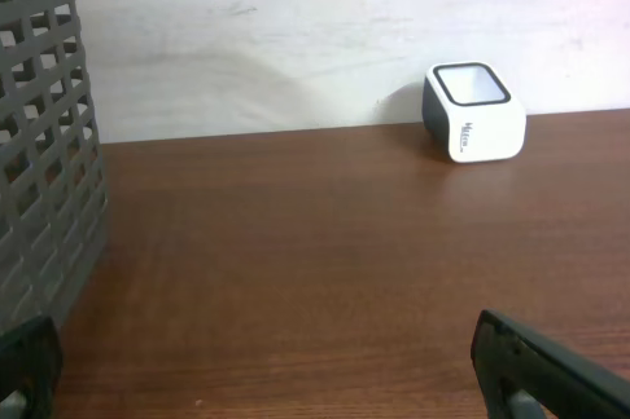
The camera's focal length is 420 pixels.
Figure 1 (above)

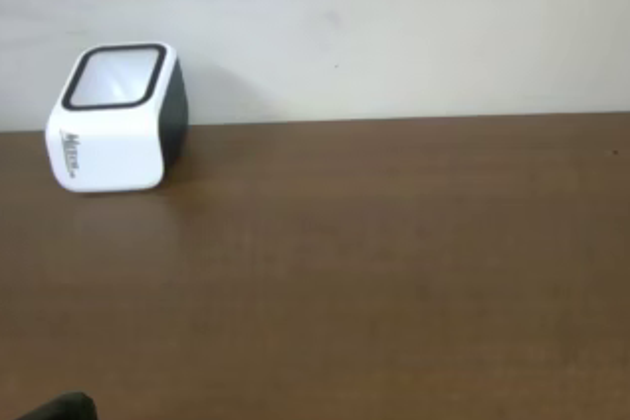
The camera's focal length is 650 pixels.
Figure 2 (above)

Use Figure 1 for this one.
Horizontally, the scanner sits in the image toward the right.
